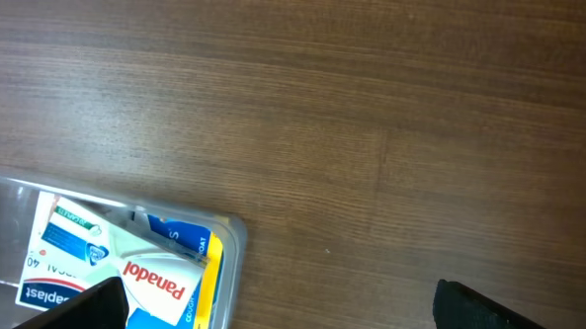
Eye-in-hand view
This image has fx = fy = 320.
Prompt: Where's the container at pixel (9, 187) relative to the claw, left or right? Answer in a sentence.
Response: In this image, the container sits on the gripper's left.

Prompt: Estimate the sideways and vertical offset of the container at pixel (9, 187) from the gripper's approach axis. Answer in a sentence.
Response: In gripper coordinates, pointing the fingers straight at the container at pixel (9, 187) calls for a shift of 27.4 centimeters left and 6.7 centimeters down.

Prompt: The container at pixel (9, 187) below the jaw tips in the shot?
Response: No.

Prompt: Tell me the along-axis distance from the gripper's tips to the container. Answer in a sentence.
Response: The forward offset of the container from the gripper's fingertips along the tool axis is 20.4 centimeters.

